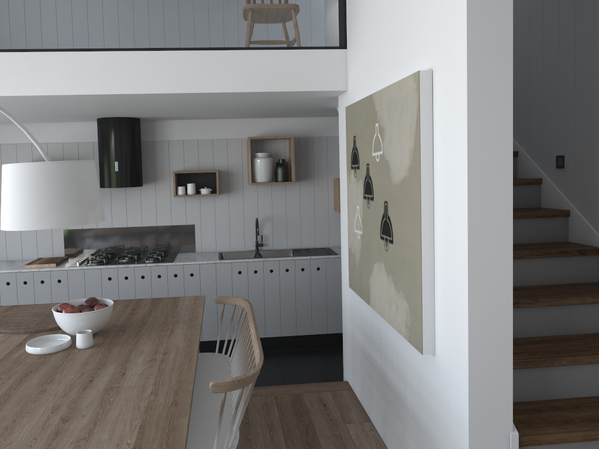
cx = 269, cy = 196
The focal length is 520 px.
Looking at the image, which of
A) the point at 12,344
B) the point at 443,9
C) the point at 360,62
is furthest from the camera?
the point at 360,62

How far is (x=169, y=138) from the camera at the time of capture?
5405 mm

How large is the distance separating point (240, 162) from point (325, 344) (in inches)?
80.6

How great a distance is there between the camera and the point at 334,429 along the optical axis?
3.19m

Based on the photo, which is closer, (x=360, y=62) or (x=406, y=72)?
(x=406, y=72)

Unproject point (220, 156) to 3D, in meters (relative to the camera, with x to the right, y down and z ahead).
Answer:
(-0.52, -0.43, 5.45)

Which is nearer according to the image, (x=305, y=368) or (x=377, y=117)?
(x=377, y=117)

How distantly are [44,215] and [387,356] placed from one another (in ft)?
6.42

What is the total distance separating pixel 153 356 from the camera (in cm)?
245

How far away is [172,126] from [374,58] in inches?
114

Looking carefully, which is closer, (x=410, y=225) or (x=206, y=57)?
(x=410, y=225)

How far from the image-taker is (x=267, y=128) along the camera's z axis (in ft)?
18.0

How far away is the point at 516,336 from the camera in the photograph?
256 cm

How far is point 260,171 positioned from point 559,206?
2.79m

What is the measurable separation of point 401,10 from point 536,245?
1596mm

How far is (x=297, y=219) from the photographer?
556 cm

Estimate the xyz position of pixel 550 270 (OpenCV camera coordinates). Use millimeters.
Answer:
(1548, 409, 2851)

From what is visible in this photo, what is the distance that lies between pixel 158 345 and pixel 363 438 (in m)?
1.40

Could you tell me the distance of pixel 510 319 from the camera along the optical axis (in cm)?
194

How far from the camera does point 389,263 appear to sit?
2.64 m

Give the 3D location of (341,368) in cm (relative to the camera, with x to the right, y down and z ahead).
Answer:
(63, 149, 451)

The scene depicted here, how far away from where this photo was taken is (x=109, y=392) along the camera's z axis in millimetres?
2062

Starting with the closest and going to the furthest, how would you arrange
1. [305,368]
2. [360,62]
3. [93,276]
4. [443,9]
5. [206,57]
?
[443,9]
[360,62]
[206,57]
[305,368]
[93,276]
